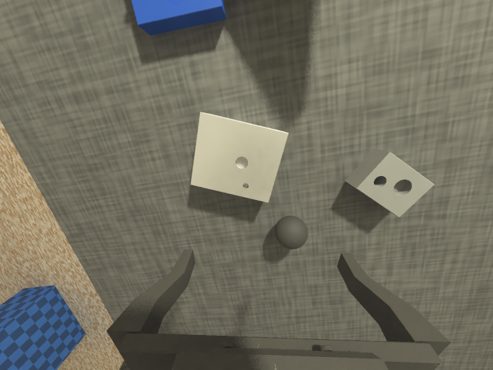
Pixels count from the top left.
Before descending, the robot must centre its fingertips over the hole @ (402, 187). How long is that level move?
14.6 centimetres.

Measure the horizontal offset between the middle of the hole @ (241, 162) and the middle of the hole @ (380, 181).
14.5 centimetres.

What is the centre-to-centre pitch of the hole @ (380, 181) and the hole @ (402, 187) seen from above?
2.5 centimetres.

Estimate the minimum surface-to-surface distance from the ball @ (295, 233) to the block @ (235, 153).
3.2 centimetres.

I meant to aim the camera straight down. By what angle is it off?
19 degrees.

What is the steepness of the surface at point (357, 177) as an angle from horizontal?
90 degrees.

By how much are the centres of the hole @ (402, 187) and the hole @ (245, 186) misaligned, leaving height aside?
16.3 centimetres.

